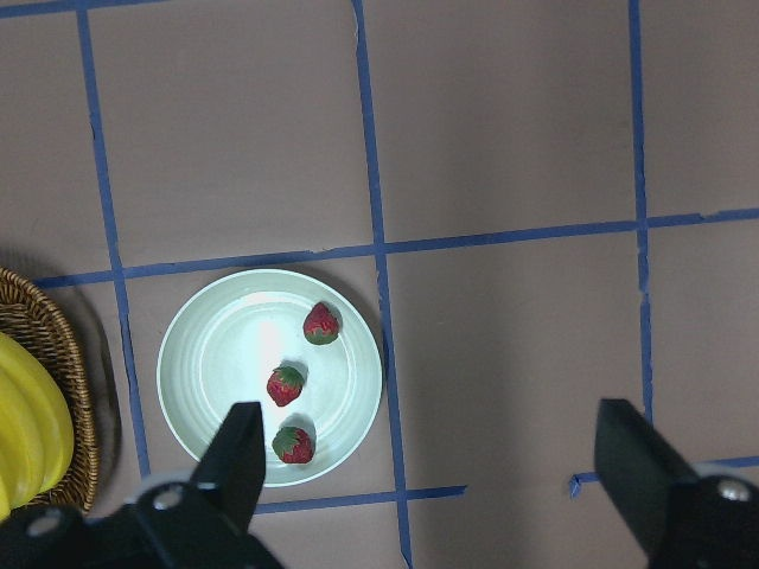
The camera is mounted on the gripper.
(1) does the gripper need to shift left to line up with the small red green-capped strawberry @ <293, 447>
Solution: Yes.
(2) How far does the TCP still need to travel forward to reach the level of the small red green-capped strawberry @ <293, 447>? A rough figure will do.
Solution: Around 30cm.
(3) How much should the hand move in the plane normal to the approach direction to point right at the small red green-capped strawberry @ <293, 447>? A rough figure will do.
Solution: Left: 10cm, then down: 17cm.
